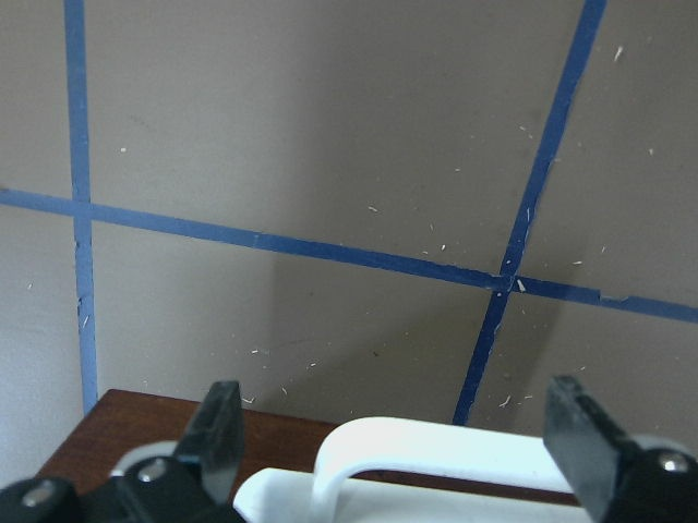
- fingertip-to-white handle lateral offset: 3 centimetres to the right
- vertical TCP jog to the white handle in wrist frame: 3 centimetres down
